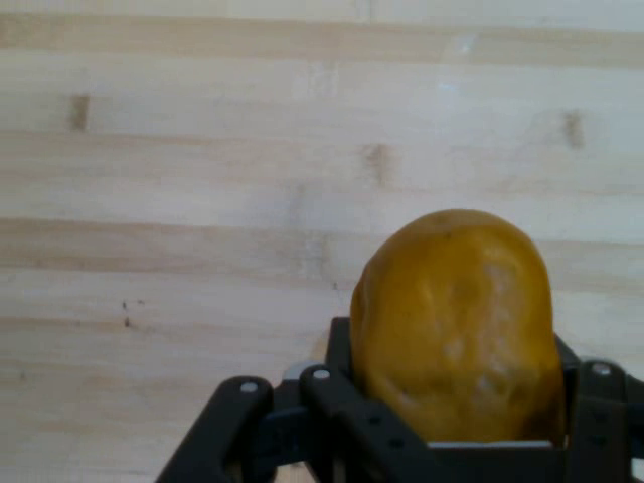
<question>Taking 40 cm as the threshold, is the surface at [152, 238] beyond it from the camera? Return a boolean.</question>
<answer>False</answer>
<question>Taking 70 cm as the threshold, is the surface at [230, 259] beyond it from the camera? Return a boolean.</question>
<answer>False</answer>
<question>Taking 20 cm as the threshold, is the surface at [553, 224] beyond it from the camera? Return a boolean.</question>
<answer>True</answer>
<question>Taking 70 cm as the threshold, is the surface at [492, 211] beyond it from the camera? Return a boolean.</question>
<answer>False</answer>
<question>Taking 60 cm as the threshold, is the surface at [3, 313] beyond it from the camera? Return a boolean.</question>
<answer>False</answer>
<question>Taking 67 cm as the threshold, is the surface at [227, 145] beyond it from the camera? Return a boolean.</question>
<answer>False</answer>
